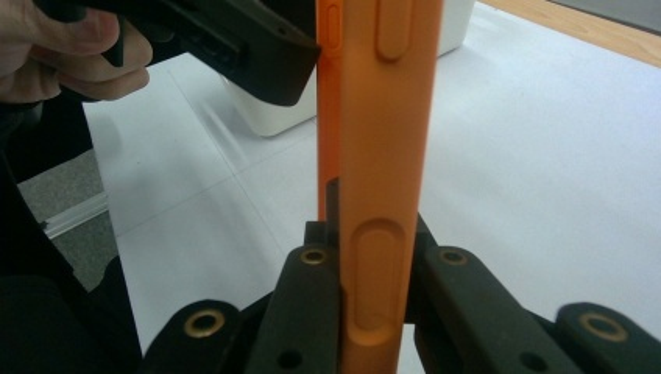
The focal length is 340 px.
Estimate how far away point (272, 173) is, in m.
0.300
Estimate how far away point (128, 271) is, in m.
0.255
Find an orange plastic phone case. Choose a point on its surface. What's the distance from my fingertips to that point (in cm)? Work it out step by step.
Where the fingertips would meet: pixel (356, 206), depth ~ 11.2 cm
Orange plastic phone case: pixel (392, 28), depth ~ 4.8 cm
Ahead = object depth - fingertip depth = 4.8 - 11.2 = -6.4 cm
Right of the fingertips ~ 0.0 cm
Down from the fingertips ~ -2.9 cm
Total distance = sqrt(ahead**2 + right**2 + down**2) = sqrt((-6.4)**2 + 0.0**2 + (-2.9)**2) = 7.0 cm
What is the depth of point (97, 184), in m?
1.183
